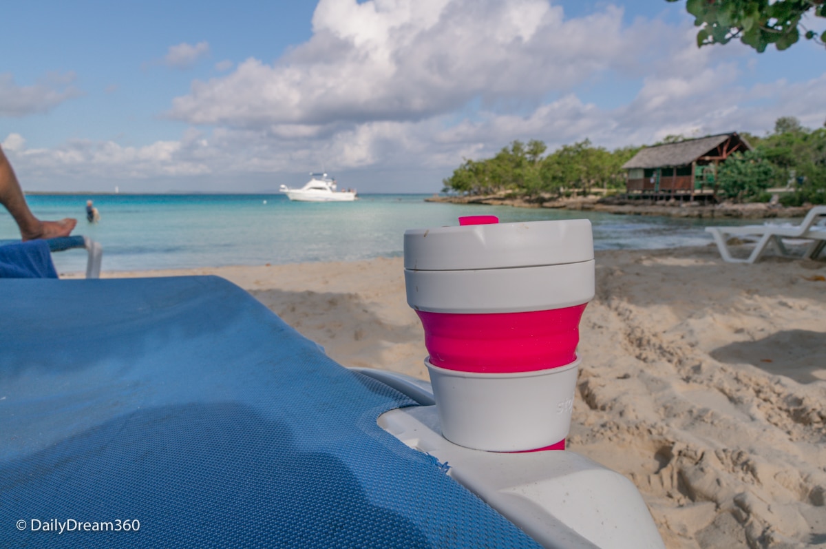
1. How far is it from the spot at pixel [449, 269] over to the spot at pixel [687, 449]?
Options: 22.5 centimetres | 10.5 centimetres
22.5 centimetres
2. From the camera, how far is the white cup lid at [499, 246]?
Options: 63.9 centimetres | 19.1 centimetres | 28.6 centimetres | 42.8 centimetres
28.6 centimetres
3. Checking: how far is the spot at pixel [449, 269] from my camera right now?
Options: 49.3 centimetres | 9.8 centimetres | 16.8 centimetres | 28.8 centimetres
28.8 centimetres
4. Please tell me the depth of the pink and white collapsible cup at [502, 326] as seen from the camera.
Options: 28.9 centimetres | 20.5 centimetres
28.9 centimetres
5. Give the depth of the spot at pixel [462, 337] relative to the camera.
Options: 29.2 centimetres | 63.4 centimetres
29.2 centimetres
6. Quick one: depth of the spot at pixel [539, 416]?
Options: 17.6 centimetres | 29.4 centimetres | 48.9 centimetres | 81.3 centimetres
29.4 centimetres
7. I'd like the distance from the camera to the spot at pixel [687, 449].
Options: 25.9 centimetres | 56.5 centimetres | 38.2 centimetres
38.2 centimetres
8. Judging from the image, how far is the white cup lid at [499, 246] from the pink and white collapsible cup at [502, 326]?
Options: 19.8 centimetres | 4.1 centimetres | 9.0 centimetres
4.1 centimetres
